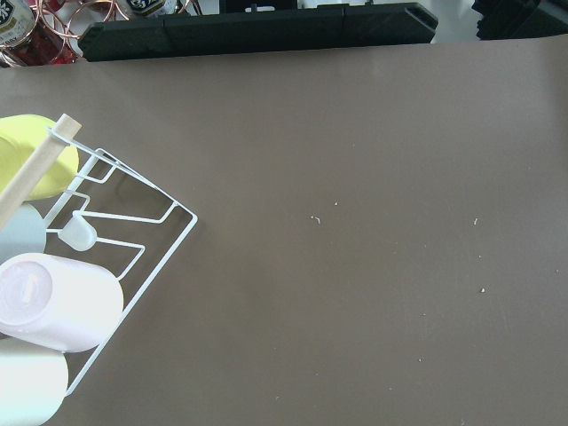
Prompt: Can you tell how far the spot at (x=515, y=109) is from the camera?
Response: roughly 0.434 m

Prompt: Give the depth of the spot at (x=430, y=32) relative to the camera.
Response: roughly 0.430 m

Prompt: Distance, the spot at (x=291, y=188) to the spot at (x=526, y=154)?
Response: roughly 0.247 m

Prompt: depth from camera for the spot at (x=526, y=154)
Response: roughly 0.428 m

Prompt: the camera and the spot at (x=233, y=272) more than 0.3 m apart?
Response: yes

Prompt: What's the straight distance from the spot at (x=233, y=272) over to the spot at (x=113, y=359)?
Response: roughly 0.147 m

